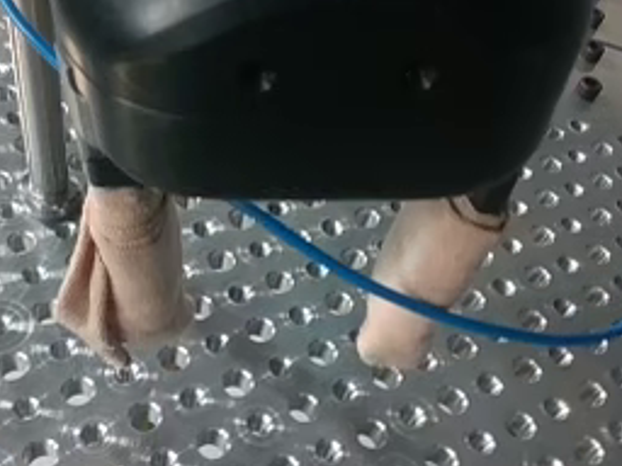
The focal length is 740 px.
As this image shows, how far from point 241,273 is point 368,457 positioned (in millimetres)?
70

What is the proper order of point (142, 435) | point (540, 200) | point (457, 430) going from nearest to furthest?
point (142, 435), point (457, 430), point (540, 200)

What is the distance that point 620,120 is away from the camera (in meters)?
0.33

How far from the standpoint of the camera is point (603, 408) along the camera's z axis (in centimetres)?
23.0

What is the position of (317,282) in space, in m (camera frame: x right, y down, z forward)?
(0.002, 0.016, 0.240)

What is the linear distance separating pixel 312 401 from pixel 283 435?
1.5 centimetres

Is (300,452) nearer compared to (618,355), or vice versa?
(300,452)

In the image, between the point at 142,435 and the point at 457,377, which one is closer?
the point at 142,435

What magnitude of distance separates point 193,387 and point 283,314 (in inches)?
1.52

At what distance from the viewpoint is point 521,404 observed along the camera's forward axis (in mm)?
225

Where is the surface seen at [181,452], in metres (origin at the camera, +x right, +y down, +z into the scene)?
(-0.034, 0.059, 0.192)

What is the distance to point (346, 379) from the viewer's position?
0.715 feet

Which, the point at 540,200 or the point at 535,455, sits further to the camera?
the point at 540,200

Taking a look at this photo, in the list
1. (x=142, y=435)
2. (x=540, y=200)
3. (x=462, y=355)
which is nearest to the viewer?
(x=142, y=435)

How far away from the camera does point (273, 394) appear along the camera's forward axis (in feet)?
0.69

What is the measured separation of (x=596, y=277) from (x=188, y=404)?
5.90 inches

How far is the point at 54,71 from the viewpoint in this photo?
0.20 m

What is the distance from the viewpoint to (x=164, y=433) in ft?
0.64

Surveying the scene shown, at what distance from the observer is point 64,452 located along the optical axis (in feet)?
0.61

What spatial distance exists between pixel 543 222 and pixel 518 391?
0.08m

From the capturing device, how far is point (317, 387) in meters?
0.21

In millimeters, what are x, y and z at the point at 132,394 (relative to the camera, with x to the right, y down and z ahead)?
(-50, 45, 200)

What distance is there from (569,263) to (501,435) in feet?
0.26
